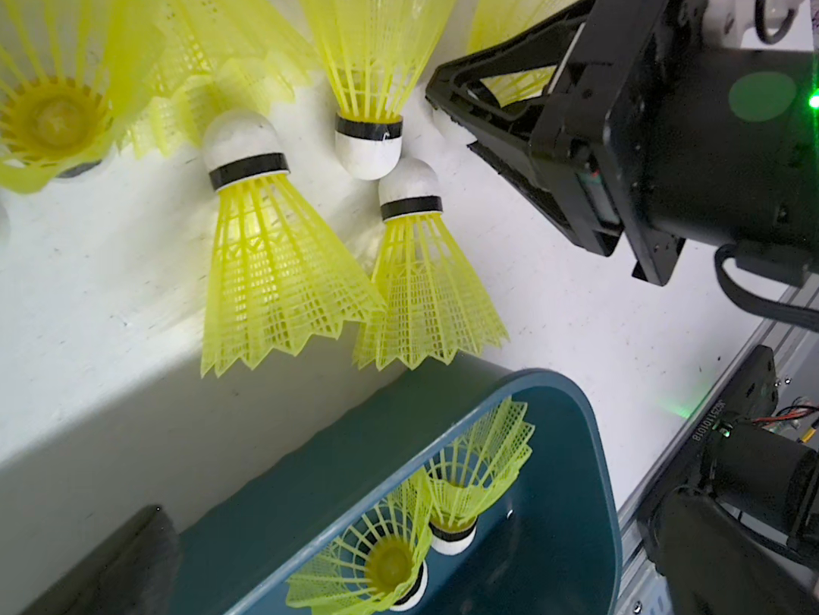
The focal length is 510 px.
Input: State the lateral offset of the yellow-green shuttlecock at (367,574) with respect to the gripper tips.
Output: Left 2.5 centimeters.
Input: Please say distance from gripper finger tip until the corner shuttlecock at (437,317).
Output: Approximately 10.0 centimeters.
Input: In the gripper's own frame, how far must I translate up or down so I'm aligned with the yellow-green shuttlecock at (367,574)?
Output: Down 12.4 centimeters.
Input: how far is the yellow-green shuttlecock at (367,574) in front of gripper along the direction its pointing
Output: Approximately 6.7 centimeters.
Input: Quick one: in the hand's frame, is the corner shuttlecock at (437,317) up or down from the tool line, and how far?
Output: Down 2.4 centimeters.
